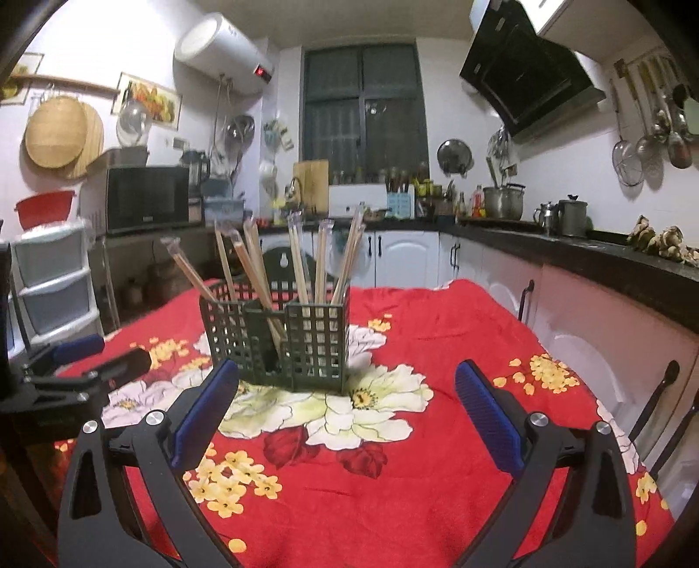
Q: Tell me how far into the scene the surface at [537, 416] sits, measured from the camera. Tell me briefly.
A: Roughly 0.06 m.
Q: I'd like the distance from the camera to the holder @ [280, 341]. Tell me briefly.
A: Depth: 0.29 m.
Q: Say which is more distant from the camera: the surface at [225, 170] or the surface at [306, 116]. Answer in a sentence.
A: It would be the surface at [306, 116].
